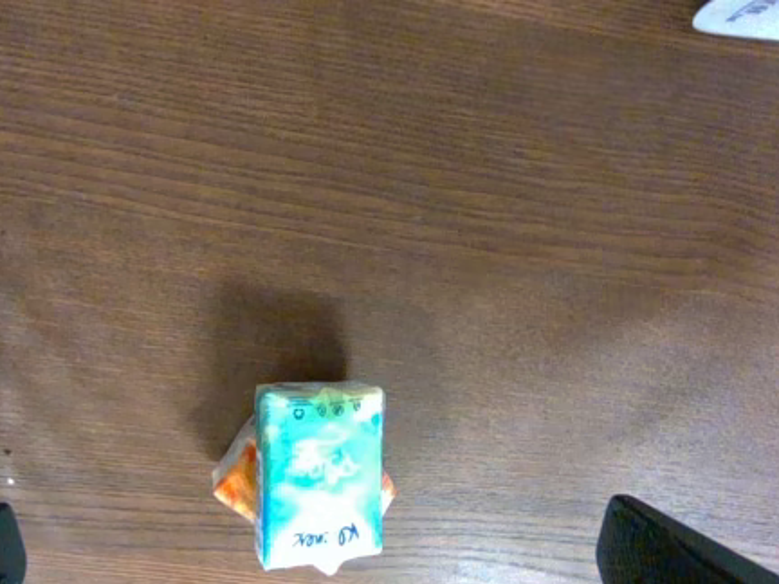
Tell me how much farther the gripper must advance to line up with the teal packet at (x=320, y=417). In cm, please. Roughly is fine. around 13 centimeters
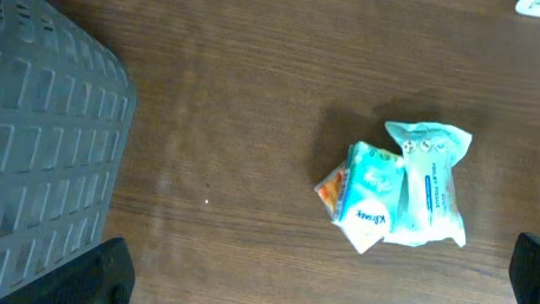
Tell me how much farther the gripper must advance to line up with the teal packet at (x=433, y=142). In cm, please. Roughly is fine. around 24 centimeters
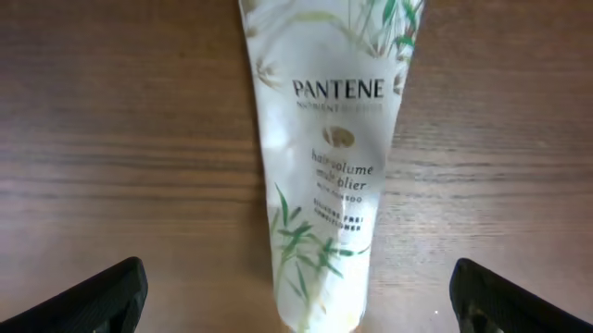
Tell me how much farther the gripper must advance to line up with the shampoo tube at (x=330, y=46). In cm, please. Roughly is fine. around 3 centimeters
